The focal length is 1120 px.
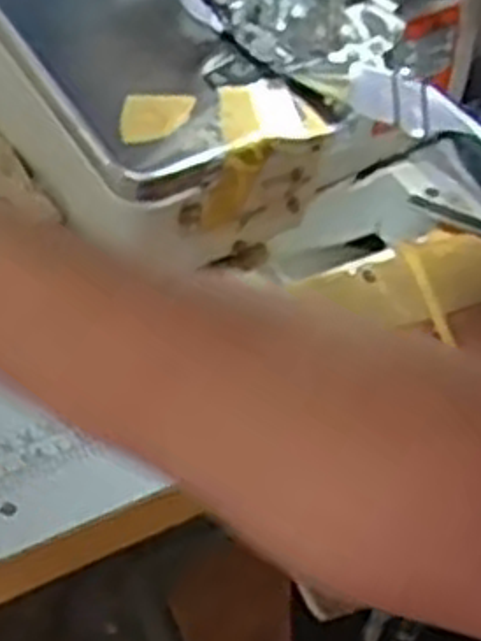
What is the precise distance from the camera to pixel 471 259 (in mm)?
569

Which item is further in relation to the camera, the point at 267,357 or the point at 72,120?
the point at 72,120

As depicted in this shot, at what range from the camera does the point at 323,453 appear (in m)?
0.36

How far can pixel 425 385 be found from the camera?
36.3cm

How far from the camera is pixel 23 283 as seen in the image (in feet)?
1.05

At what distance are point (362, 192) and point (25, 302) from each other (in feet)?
1.10

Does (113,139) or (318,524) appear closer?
(318,524)

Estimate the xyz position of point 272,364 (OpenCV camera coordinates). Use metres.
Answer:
(0.010, 0.013, 0.351)

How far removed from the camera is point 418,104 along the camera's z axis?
0.47m

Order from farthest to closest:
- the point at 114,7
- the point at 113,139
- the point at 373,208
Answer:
the point at 373,208, the point at 114,7, the point at 113,139

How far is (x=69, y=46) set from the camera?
0.52m

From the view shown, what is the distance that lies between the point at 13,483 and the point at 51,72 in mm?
184

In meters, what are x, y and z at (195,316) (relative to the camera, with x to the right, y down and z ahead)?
(-0.014, -0.001, 0.348)

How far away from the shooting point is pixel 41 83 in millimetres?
505

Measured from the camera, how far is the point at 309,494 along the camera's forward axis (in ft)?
1.20

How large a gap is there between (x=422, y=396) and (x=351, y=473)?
0.03 m

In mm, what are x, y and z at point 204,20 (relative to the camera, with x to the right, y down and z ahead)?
(-17, -145, 533)

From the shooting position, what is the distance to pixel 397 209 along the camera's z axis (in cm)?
63.1

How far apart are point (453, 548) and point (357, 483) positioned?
36 mm

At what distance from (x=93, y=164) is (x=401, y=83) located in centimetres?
13.5

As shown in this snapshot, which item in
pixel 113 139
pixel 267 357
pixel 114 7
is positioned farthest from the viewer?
pixel 114 7

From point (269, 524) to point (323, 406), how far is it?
4.7 centimetres

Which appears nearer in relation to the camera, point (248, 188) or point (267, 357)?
point (267, 357)
